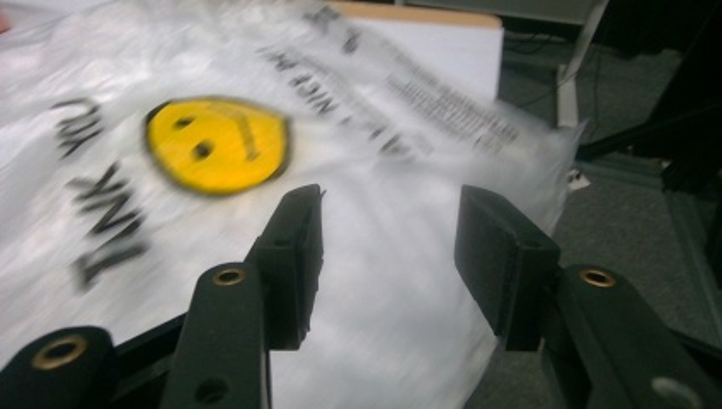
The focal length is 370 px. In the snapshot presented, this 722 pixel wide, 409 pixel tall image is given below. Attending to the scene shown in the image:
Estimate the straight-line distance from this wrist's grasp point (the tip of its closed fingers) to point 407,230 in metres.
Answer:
0.082

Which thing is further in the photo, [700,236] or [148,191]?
[700,236]

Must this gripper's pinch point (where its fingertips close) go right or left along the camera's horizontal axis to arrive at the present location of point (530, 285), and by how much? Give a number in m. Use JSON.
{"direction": "right", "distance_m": 0.025}

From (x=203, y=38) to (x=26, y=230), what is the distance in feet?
0.758

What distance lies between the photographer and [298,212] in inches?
3.48

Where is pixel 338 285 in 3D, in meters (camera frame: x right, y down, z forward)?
(-0.010, 0.038, 0.174)

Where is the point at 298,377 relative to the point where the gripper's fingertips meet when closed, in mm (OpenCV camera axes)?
(-33, 62, 34)

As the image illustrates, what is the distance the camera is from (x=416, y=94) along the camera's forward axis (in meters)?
0.288

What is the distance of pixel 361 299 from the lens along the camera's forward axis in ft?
0.552

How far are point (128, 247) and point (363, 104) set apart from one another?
177mm

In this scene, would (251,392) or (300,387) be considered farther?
(300,387)

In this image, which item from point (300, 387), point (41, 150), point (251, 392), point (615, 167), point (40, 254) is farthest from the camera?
point (615, 167)

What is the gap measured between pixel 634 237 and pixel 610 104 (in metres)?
0.668

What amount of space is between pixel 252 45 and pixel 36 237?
0.766ft

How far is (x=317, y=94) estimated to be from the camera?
0.925 ft

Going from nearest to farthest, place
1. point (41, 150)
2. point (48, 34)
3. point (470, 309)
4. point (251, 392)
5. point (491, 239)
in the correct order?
1. point (251, 392)
2. point (491, 239)
3. point (470, 309)
4. point (41, 150)
5. point (48, 34)

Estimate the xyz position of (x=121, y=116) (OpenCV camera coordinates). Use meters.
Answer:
(-0.176, -0.064, 0.271)

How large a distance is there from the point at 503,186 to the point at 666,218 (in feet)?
3.992

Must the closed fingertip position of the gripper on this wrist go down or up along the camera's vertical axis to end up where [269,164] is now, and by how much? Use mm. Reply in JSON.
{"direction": "up", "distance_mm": 31}

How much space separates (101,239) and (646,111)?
1794mm

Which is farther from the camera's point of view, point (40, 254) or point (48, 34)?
point (48, 34)

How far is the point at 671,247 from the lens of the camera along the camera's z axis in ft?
3.394

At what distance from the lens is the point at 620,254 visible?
1.025m

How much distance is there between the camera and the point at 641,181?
1.206 metres

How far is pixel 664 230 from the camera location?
3.528 feet

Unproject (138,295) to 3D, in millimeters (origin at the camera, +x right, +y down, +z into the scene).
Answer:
(-104, 43, 173)

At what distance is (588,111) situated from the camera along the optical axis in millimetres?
1431
